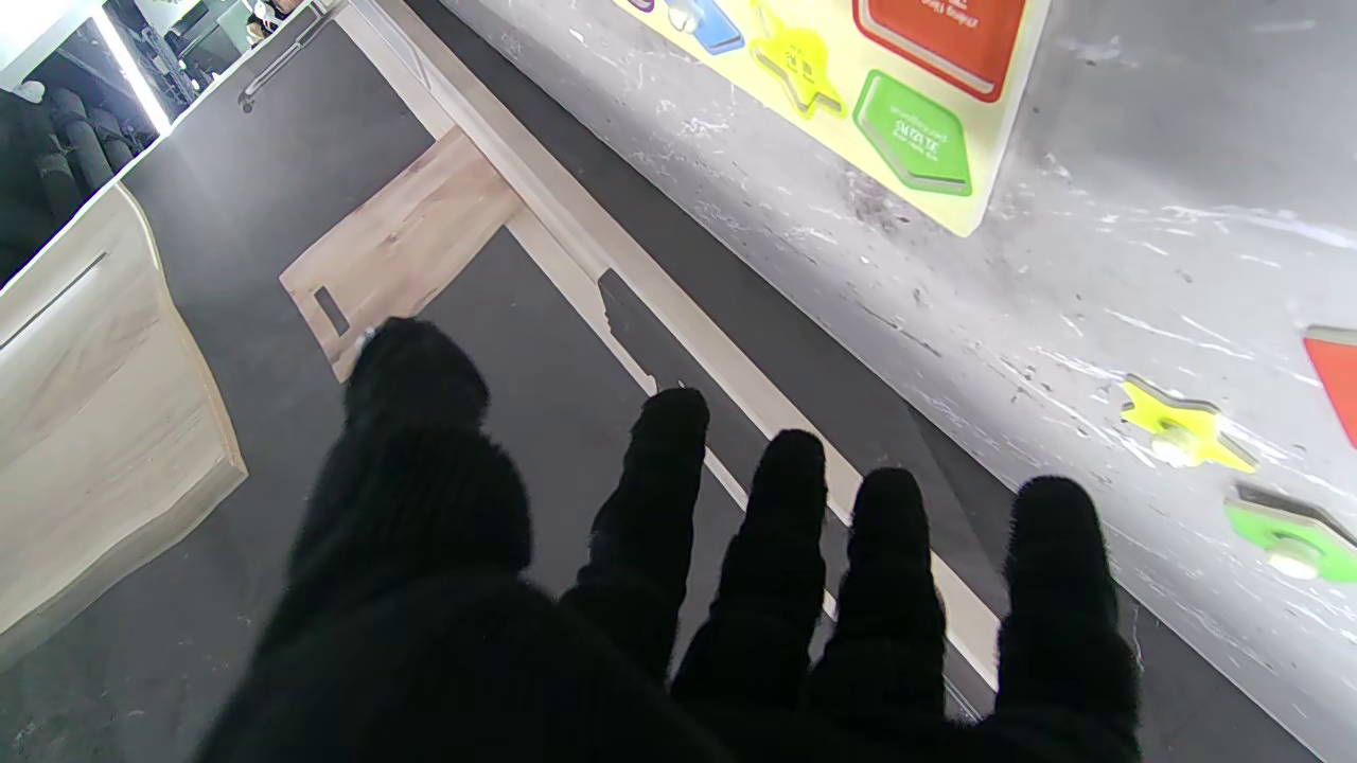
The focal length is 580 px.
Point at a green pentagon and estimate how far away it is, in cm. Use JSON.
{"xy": [914, 132], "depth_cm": 18.1}
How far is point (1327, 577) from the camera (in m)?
0.188
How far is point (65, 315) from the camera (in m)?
0.679
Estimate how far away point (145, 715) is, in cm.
52.0
